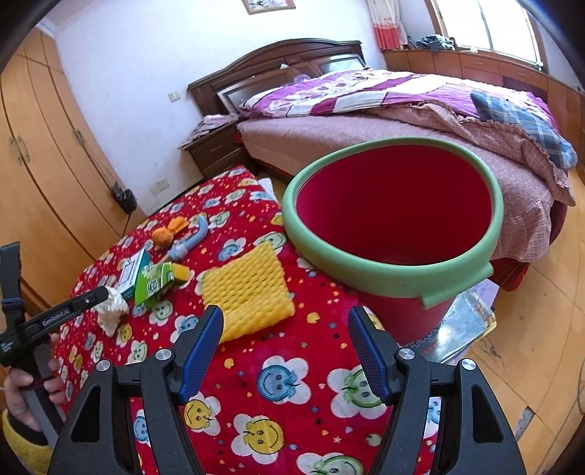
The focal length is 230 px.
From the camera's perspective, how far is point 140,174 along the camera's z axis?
157.9cm

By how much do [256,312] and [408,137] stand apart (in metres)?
0.303

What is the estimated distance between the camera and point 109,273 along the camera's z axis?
35.6cm

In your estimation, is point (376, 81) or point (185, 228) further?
point (376, 81)

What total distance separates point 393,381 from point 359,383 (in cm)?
6.0

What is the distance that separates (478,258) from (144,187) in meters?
2.148

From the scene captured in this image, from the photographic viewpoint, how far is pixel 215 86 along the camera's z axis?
4.934 feet

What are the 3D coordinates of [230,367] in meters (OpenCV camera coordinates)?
(-0.043, 0.088, 0.150)

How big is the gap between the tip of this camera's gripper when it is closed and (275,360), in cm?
4.3

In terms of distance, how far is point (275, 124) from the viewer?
115.8cm

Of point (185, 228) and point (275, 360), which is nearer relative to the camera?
point (275, 360)

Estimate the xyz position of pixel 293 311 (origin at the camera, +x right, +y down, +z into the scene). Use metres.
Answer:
(0.004, 0.044, 0.158)

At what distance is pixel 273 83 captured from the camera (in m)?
1.630

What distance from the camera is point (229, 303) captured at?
0.180 metres

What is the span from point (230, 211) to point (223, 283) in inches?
6.00

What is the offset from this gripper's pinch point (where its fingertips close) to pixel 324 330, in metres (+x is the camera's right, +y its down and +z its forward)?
(0.024, 0.018, 0.017)

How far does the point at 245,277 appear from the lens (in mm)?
191

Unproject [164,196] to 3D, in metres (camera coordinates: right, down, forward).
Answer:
(-1.115, -0.483, 1.791)

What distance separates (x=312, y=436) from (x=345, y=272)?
11.8cm

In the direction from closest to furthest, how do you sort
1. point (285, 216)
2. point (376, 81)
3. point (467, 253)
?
point (467, 253), point (285, 216), point (376, 81)

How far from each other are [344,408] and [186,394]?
0.301 ft

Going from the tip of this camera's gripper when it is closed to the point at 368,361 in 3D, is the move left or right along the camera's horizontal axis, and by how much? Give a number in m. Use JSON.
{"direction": "right", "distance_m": 0.032}

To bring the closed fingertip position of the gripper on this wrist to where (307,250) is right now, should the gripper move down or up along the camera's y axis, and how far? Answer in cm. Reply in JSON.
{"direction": "up", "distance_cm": 3.6}

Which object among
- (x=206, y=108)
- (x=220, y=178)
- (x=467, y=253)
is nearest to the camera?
(x=467, y=253)

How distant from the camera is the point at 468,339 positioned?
26.4 cm

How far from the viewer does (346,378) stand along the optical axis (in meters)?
0.118

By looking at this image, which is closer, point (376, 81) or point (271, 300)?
point (271, 300)
